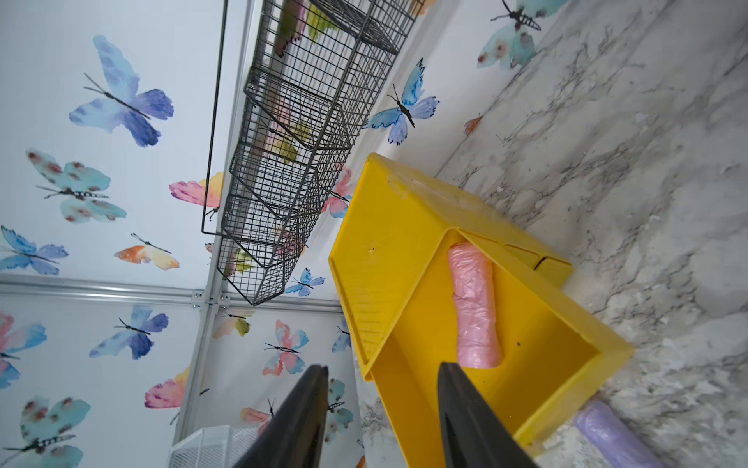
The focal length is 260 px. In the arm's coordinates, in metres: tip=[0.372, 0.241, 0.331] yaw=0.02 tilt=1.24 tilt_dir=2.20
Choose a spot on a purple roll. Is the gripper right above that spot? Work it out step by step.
Purple roll: pixel (624, 451)
Where the gripper would land: (670, 370)
Gap right in the picture ≈ -0.045 m
Gap up in the picture ≈ -0.065 m
Picture right, in the arm's axes = (cos(yaw), sin(yaw)) = (cos(0.02), sin(0.02)) = (1.000, 0.020)
Picture up, in the arm's axes = (-sin(yaw), cos(yaw)) = (-0.020, 1.000)
Move = gap right × picture right + gap up × picture up = -0.045 × (1.000, 0.020) + (-0.065) × (-0.020, 1.000) = (-0.044, -0.066) m
Target = tip + move = (0.372, 0.241) + (-0.044, -0.066) = (0.328, 0.175) m
Distance to move = √((-0.044)² + (-0.066)²) = 0.079 m
Lined up (within 0.02 m)? 0.079 ≥ 0.02, so no
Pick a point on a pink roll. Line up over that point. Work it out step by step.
Pink roll: pixel (479, 351)
Where the gripper would land: (670, 370)
Gap right in the picture ≈ -0.068 m
Gap up in the picture ≈ 0.012 m
Picture right, in the arm's axes = (cos(yaw), sin(yaw)) = (cos(0.02), sin(0.02)) = (1.000, 0.020)
Picture up, in the arm's axes = (-sin(yaw), cos(yaw)) = (-0.020, 1.000)
Move = gap right × picture right + gap up × picture up = -0.068 × (1.000, 0.020) + 0.012 × (-0.020, 1.000) = (-0.068, 0.011) m
Target = tip + move = (0.372, 0.241) + (-0.068, 0.011) = (0.304, 0.252) m
Distance to move = √((-0.068)² + 0.011²) = 0.069 m
Lined up to begin with (within 0.02 m)? 0.069 ≥ 0.02, so no
